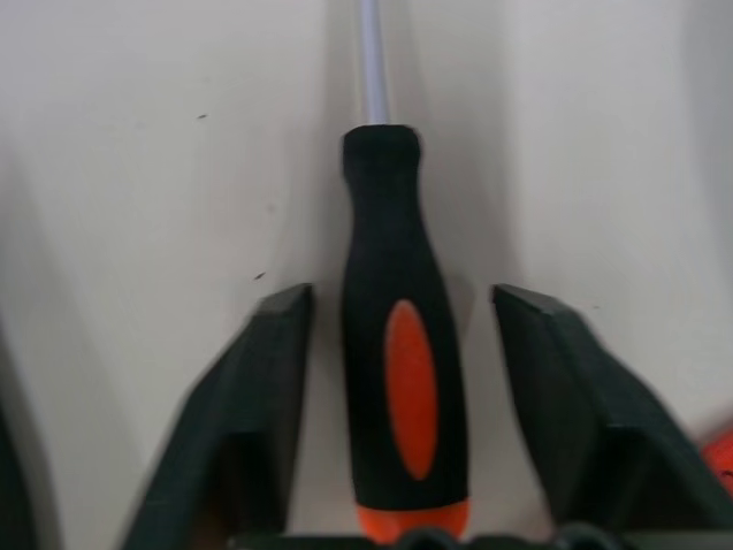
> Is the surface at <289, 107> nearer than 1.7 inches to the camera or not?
nope
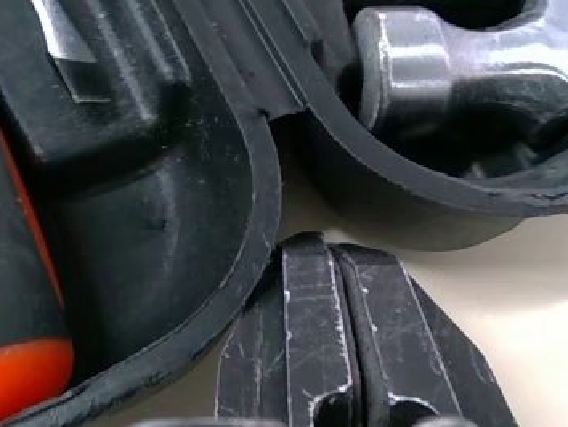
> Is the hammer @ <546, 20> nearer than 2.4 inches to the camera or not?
nope
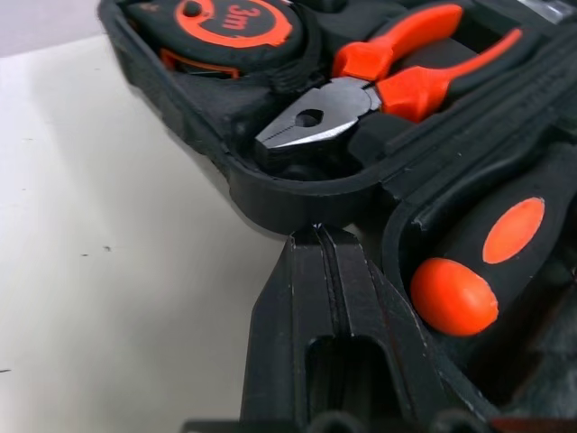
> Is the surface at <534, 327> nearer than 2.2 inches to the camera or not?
nope
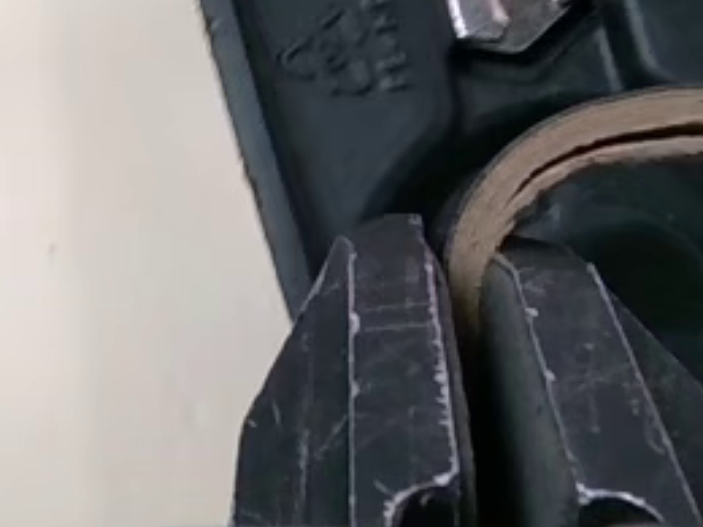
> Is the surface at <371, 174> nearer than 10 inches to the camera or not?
yep
